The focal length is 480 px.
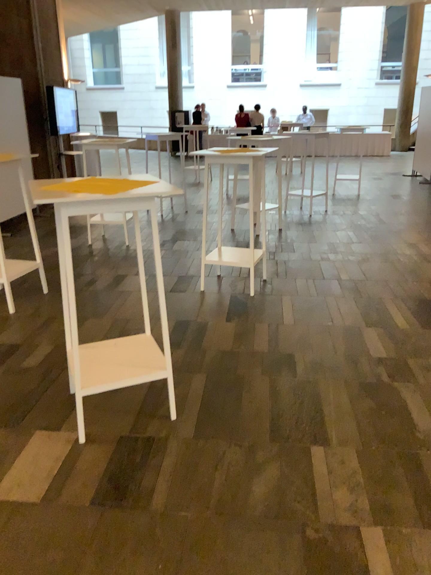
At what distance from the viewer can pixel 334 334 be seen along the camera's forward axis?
3396mm

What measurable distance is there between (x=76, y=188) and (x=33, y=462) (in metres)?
1.26

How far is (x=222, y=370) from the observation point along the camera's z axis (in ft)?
9.69

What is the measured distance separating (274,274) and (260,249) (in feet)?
2.08

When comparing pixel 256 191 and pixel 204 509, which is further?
pixel 256 191

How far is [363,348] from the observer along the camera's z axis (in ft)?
10.5

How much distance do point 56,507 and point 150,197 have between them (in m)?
1.38

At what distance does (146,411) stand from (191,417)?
25 cm

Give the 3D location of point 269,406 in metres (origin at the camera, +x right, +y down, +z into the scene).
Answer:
(0.29, 0.65, 2.58)

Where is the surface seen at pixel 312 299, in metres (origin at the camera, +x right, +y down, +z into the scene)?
(0.81, 0.11, 4.05)

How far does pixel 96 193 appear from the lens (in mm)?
2123

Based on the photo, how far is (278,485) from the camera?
2.04 m

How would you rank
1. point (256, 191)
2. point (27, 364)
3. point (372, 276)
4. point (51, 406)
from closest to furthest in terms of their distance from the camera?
point (51, 406), point (27, 364), point (256, 191), point (372, 276)

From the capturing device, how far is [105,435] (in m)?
2.38

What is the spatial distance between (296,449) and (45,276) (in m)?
3.08

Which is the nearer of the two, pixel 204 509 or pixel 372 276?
pixel 204 509

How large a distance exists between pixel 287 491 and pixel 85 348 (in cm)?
128

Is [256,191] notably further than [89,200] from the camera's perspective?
Yes

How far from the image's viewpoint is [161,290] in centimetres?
221

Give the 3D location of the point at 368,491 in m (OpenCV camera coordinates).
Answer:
(0.63, 0.86, 2.00)

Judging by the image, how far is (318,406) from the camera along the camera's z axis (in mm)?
2570

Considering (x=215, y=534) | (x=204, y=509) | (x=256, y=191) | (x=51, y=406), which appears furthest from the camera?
(x=256, y=191)

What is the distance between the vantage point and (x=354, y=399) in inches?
103
